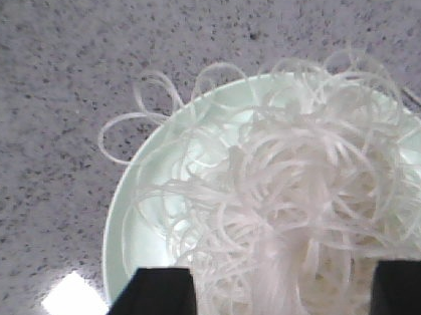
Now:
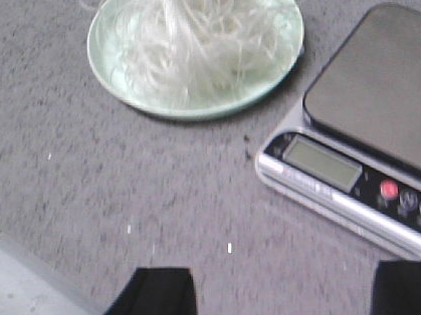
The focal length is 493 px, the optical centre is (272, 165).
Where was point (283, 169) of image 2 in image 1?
out of view
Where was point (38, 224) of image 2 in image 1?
out of view
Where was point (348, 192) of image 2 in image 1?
out of view
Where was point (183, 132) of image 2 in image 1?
out of view
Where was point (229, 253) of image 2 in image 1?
out of view
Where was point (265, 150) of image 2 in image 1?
out of view
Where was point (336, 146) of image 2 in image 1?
out of view
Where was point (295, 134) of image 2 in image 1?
out of view
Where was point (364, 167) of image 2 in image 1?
out of view
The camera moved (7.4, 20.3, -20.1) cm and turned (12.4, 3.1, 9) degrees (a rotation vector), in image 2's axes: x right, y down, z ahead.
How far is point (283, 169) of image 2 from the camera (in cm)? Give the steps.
Match in image 1: out of view, so can't triangulate
Depth ≈ 35.3 cm
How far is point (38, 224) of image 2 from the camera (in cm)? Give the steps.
Match in image 1: out of view, so can't triangulate
Depth ≈ 35.6 cm
